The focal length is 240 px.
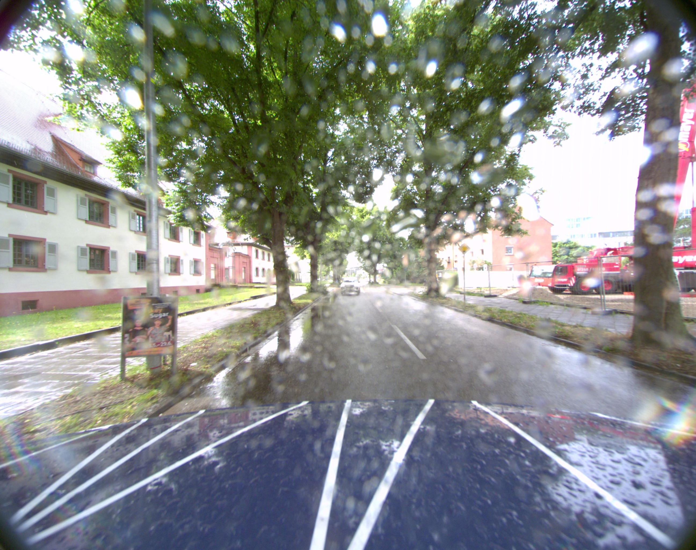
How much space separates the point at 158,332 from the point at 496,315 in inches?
412

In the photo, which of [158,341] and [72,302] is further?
[72,302]

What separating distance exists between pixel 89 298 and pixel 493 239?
44.8 meters

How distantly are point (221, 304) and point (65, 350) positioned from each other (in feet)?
24.6

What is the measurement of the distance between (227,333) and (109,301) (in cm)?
1438

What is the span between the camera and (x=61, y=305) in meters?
12.9

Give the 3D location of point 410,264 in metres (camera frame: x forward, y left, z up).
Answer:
(45.39, -11.27, 2.40)

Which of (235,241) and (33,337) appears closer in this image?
(33,337)

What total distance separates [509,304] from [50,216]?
24103mm

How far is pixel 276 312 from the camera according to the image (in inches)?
407

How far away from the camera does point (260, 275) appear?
41.7m

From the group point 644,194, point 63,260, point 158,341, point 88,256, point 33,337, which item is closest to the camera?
point 158,341

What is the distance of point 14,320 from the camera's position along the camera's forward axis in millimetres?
9426

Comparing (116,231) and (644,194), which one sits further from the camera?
(116,231)

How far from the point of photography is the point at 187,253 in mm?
23028

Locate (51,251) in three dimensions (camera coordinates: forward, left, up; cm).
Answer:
(1251, 1525, 134)

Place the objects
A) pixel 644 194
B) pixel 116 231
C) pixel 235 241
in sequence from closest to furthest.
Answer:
pixel 644 194, pixel 116 231, pixel 235 241

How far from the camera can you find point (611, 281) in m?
8.15

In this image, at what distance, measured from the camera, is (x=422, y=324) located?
845cm

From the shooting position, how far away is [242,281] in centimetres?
3469

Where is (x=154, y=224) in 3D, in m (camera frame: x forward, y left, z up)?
(19.20, 15.28, 4.14)

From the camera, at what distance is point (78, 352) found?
5.35 metres

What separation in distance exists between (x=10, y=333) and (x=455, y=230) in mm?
18804
